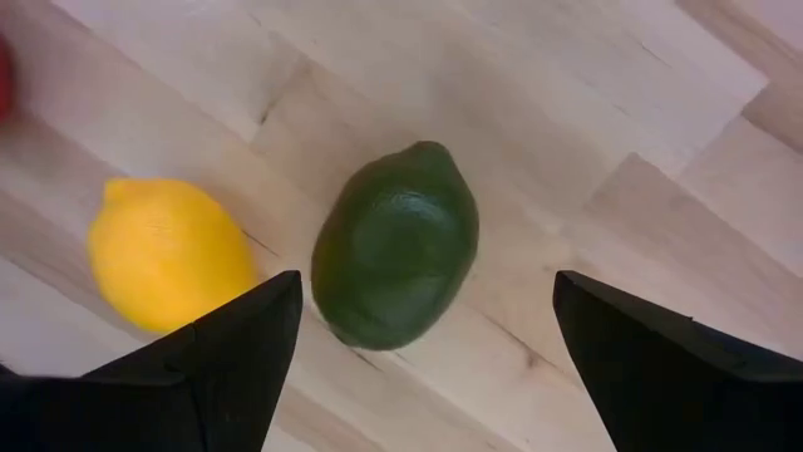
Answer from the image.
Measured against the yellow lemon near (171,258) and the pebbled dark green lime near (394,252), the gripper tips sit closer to the pebbled dark green lime.
